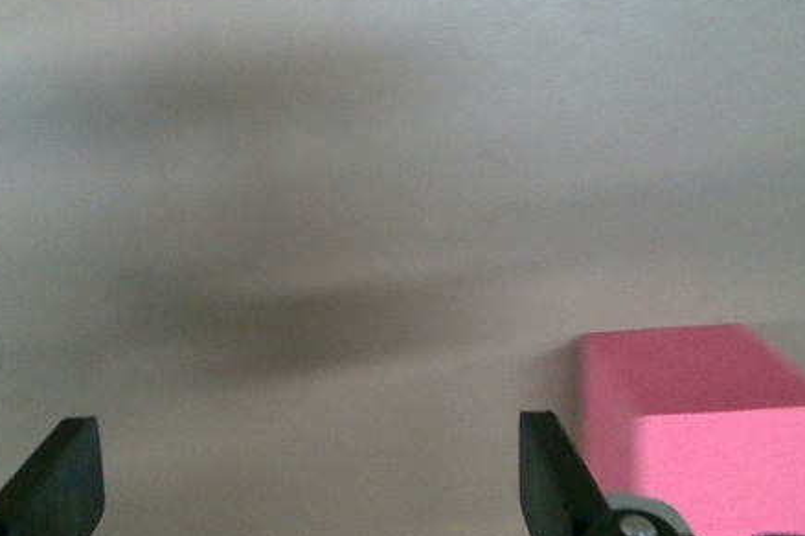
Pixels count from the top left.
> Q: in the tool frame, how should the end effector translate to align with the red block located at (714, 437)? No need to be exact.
right by 0.12 meters; down by 0.03 meters
